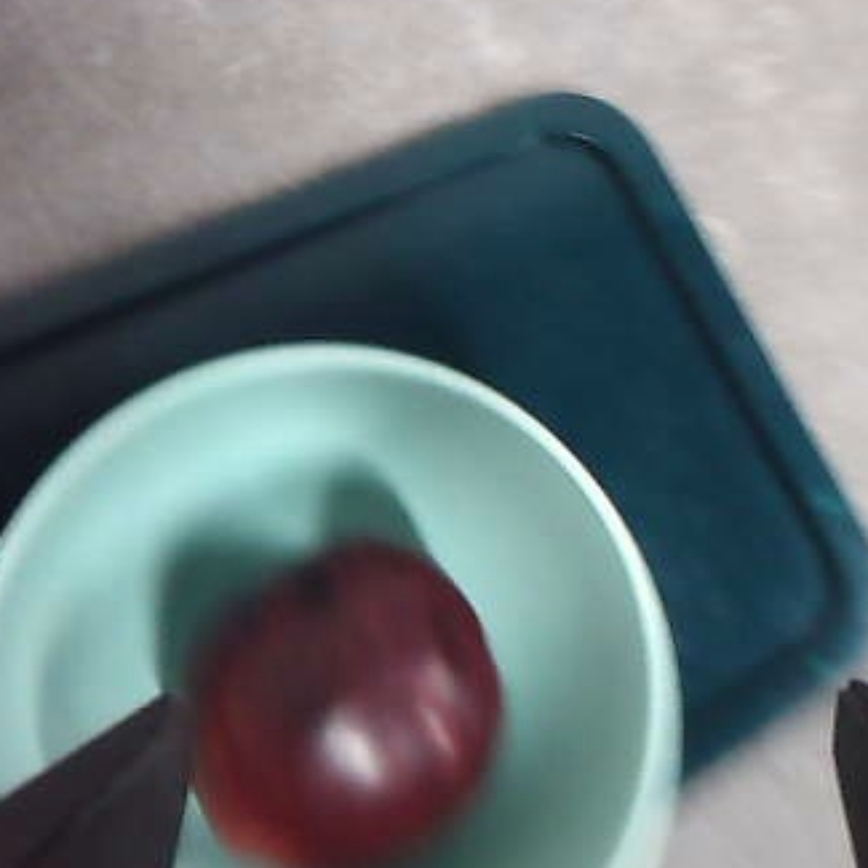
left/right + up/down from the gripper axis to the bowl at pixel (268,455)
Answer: 5.6 cm left, 2.7 cm down
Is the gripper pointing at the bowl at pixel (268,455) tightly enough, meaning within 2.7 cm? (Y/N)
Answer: N
